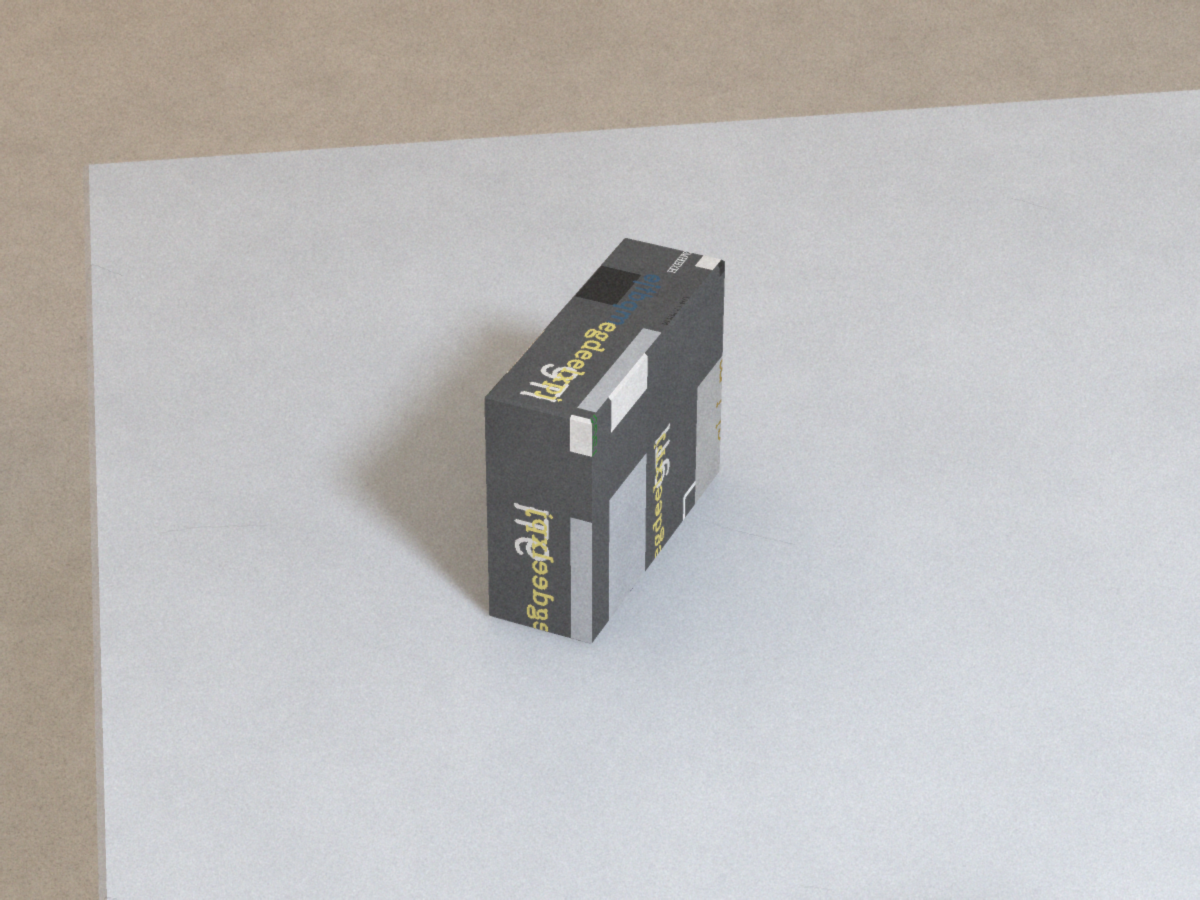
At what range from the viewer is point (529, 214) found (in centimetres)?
99.4

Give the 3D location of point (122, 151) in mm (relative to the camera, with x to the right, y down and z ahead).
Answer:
(-396, -247, 2654)

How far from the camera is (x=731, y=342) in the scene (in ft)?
3.059

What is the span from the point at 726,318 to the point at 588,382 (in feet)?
0.530

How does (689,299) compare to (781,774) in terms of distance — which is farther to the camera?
(689,299)

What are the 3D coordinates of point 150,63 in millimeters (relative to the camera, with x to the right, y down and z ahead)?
(-391, -336, 2786)

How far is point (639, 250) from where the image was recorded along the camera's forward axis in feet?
2.761

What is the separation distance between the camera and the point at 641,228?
987 millimetres

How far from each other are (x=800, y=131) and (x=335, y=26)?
6.074ft

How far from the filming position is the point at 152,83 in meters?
2.755

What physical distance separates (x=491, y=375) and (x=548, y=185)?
0.368 ft

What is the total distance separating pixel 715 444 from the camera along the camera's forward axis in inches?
34.14

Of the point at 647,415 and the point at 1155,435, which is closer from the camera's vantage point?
the point at 647,415

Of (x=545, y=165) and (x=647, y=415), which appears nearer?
(x=647, y=415)

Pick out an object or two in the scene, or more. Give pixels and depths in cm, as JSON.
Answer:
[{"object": "box", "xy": [603, 438], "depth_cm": 78.4}]

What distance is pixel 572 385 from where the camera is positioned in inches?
31.00

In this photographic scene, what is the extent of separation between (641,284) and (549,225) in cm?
16.6

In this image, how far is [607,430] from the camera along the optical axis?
78.6cm
